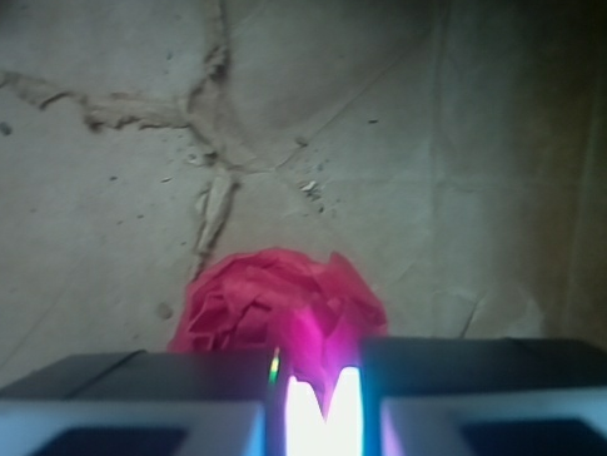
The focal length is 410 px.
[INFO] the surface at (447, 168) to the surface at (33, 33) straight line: 92 mm.
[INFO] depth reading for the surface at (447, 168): 93 mm.
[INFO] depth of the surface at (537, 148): 85 mm.
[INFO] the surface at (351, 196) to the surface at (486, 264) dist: 35 mm.
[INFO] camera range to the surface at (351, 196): 93 mm.
